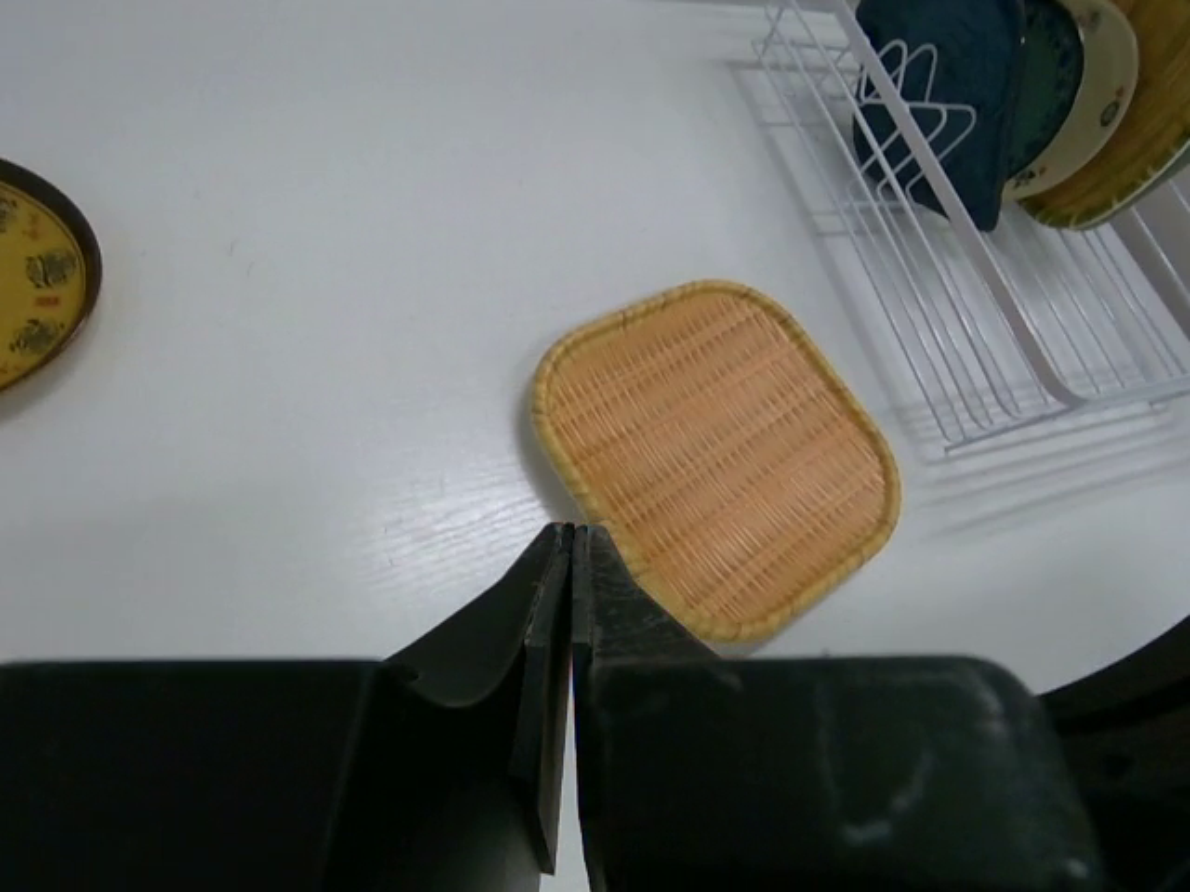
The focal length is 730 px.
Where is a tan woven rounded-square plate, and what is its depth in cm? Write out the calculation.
Location: (716, 456)
Edges: (611, 314), (825, 593)
Size in the image = √((825 − 611)² + (593 − 314)²) = 352 px
Actual size ≈ 19.7 cm
Depth = focal length × actual size / size in the image = 730 × 19.7 / 352 = 40.9 cm
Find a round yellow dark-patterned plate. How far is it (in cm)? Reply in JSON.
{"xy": [28, 270], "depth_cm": 35.1}
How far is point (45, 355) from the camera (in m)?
0.333
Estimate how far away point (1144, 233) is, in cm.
68.2
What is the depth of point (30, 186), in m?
0.358
